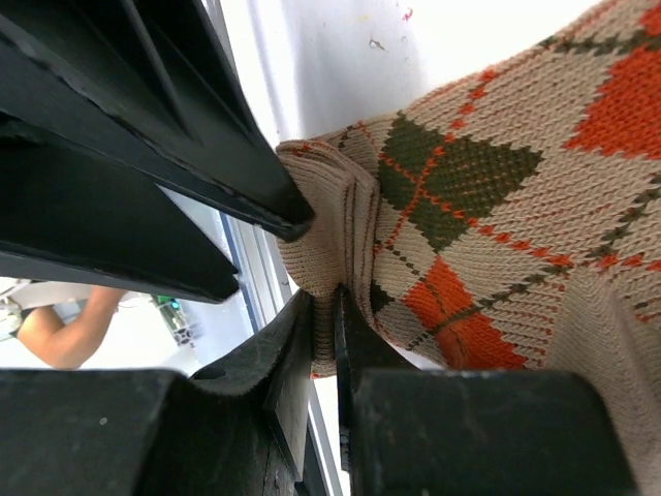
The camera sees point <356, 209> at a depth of 12.7 cm.
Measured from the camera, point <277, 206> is 10.1 cm away.
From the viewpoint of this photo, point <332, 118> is 14.6 cm away.
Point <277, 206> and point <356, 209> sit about 3.3 cm from each other.
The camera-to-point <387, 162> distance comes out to 11.0 cm.
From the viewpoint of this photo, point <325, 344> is 14.3 cm away.
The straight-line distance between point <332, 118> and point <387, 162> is 4.6 cm.
